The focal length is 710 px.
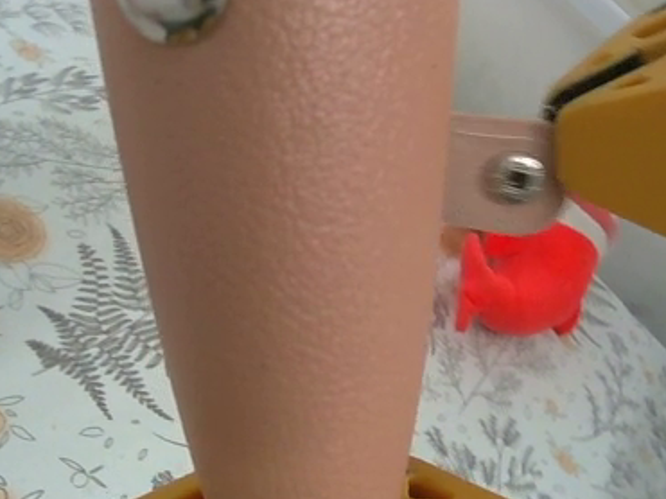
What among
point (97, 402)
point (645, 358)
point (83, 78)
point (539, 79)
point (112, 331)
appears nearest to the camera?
point (97, 402)

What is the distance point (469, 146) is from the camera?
127 mm

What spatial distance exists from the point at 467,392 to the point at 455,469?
0.061 m

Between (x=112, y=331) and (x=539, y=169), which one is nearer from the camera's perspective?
(x=539, y=169)

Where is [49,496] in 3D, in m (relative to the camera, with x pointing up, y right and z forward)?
(-0.095, -0.109, 0.268)

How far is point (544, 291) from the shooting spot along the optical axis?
489 millimetres

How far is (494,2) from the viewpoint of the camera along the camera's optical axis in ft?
2.431

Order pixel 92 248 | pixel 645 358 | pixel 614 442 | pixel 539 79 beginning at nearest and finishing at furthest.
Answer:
pixel 92 248 < pixel 614 442 < pixel 645 358 < pixel 539 79

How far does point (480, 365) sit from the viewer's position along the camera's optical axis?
18.69 inches

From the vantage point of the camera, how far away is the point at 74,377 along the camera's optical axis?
0.995ft

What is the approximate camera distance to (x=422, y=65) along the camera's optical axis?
0.152 feet

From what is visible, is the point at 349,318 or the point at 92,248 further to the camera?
the point at 92,248

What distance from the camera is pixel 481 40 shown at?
0.760 metres

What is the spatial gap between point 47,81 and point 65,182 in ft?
0.258

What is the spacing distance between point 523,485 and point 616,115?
1.162 ft

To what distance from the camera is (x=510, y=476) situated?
0.424 m

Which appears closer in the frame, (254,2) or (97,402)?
(254,2)

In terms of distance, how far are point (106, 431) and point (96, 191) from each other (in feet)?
0.455

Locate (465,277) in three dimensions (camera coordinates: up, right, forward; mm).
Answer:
(-18, 86, 467)

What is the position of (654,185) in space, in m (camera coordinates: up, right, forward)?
(0.010, 0.052, 0.117)

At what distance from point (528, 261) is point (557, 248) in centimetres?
2.3

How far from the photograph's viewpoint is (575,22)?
2.303 feet
